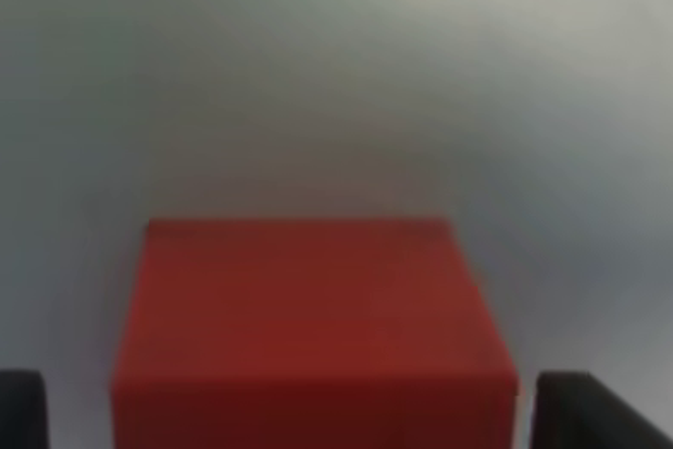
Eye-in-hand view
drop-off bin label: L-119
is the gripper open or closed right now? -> open
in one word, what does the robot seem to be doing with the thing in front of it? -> grasping
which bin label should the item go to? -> bin L-119
In the gripper's frame of reference, is the red block at 315,383 up or down from the jaws' axis, and how much? Tell me briefly. -> A correction of 1.6cm up.
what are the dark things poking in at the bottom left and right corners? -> they look like the gripper's fingers.
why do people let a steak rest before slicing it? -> resting helps the meat hold onto its juices when it's cut.
